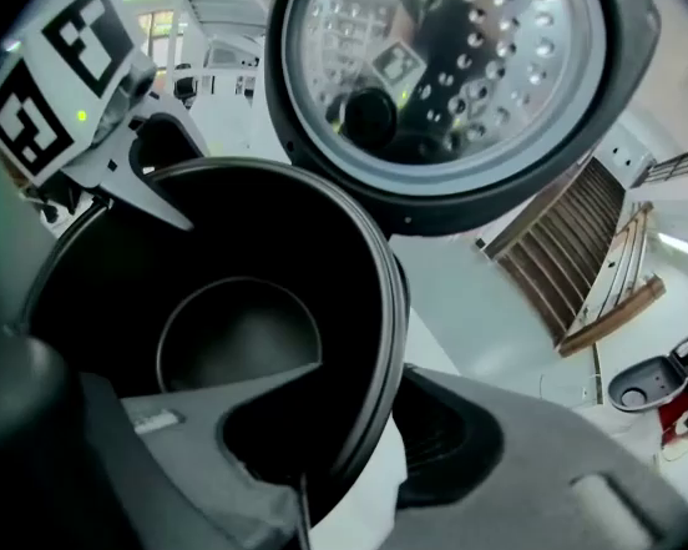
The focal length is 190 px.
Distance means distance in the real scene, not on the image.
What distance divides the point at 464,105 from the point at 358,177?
0.095 m

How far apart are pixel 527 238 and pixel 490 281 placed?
0.951 meters

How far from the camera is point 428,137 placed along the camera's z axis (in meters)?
0.102

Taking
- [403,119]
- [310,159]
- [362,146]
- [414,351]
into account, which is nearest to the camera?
[403,119]

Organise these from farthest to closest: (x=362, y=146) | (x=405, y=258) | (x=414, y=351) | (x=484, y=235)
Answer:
(x=484, y=235)
(x=405, y=258)
(x=414, y=351)
(x=362, y=146)

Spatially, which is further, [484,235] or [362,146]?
[484,235]

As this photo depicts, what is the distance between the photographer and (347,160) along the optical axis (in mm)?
146

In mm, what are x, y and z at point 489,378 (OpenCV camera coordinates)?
(894, 667, 895)

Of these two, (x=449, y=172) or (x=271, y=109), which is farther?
(x=271, y=109)

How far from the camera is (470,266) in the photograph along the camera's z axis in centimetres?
150.7

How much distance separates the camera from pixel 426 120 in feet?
0.312

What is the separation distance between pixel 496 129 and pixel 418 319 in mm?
351

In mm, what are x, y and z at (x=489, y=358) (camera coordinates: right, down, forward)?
(952, 572, 981)

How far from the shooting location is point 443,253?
4.962 feet

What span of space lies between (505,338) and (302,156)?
1692 mm

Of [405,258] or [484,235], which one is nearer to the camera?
[405,258]

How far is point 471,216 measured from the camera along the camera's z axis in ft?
0.345

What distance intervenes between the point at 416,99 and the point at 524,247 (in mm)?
2514

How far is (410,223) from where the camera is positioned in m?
0.136

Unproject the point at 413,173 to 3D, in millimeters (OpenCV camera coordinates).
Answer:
(50, -74, 121)

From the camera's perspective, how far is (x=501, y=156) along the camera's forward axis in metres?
0.076

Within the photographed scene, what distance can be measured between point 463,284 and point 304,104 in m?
1.583

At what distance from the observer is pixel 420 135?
10.4 centimetres
